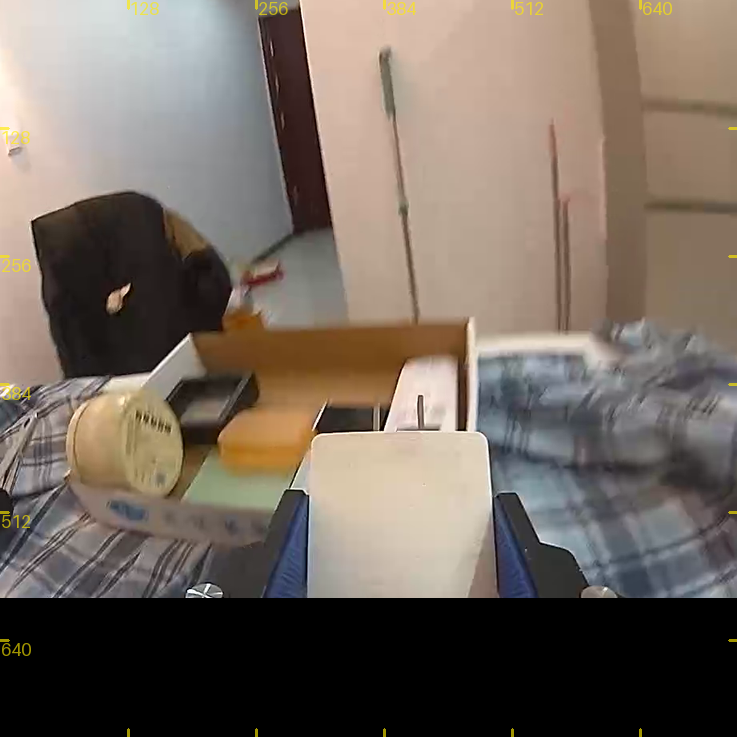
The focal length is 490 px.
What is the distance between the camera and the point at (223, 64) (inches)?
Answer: 134.1 inches
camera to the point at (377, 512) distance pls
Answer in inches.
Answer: 4.2 inches
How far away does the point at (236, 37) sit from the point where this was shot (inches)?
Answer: 141.3 inches
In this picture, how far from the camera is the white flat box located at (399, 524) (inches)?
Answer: 4.1 inches
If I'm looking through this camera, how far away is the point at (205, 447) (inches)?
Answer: 12.4 inches
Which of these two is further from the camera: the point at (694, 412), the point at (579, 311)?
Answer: the point at (579, 311)
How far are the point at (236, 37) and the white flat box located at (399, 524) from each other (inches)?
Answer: 169.2 inches
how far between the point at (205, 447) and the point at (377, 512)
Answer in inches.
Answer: 9.6 inches
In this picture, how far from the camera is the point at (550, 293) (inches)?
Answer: 64.3 inches
